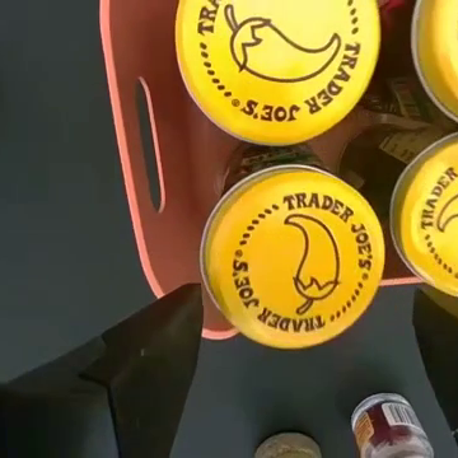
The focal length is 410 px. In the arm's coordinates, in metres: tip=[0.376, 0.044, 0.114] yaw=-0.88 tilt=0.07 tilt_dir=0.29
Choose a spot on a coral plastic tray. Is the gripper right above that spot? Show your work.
Coral plastic tray: pixel (177, 148)
Going straight down, the gripper lands at: (313, 300)
Error right in the image ≈ -0.050 m
Error up in the image ≈ 0.032 m
Image right, in the arm's axes = (cos(yaw), sin(yaw)) = (cos(-0.88), sin(-0.88)) = (0.637, -0.771)
Image up, in the arm's axes = (-sin(yaw), cos(yaw)) = (0.771, 0.637)
Move = error right * image right + error up * image up = -0.050 * (0.637, -0.771) + 0.032 * (0.771, 0.637) = (-0.007, 0.059) m
Goal = tip + move = (0.376, 0.044) + (-0.007, 0.059) = (0.369, 0.103) m
Distance to move = sqrt((-0.007)^2 + 0.059^2) = 0.059 m
Lined up (within 0.02 m)? 0.059 >= 0.02, so no
